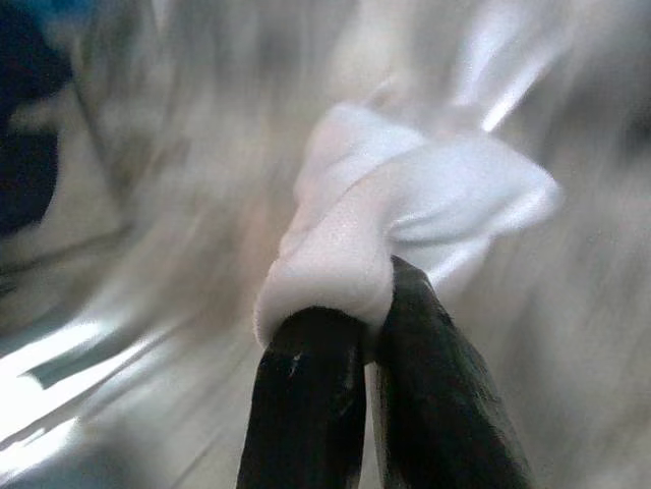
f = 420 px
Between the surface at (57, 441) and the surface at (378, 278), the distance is 43 inches.
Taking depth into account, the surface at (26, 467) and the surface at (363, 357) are 42 inches apart.
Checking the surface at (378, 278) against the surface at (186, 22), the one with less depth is the surface at (378, 278).
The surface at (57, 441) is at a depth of 35 inches.
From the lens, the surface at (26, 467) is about 33 inches away.
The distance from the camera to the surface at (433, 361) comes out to 2 inches.
